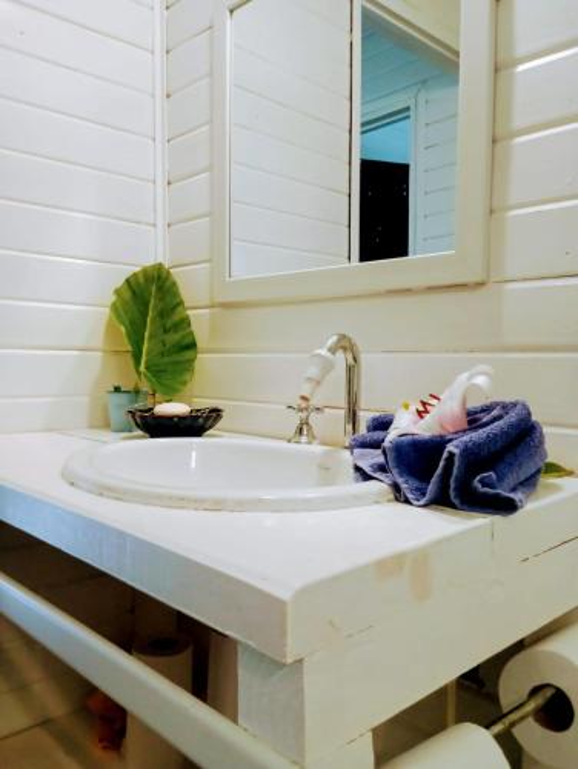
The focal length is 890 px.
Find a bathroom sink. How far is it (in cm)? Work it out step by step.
Pixel: (223, 474)
Endpoints: (63, 468), (389, 492)
Size in the image = √((389 − 63)² + (492 − 468)²) = 327 px
Actual size ≈ 49.4 cm
Distance = focal length × actual size / size in the image = 890 × 49.4 / 327 = 134.5 cm
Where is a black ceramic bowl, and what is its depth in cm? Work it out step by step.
Pixel: (174, 423)
Endpoints: (131, 419), (217, 422)
Size in the image = √((217 − 131)² + (422 − 419)²) = 86 px
Actual size ≈ 14.3 cm
Distance = focal length × actual size / size in the image = 890 × 14.3 / 86 = 148.0 cm
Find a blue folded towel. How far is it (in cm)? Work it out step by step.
Pixel: (458, 460)
Endpoints: (354, 463), (544, 457)
Size in the image = √((544 − 354)² + (463 − 457)²) = 190 px
Actual size ≈ 22.3 cm
Distance = focal length × actual size / size in the image = 890 × 22.3 / 190 = 104.5 cm
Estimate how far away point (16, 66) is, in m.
1.55
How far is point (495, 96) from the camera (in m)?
1.26
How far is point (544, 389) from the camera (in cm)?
122.6
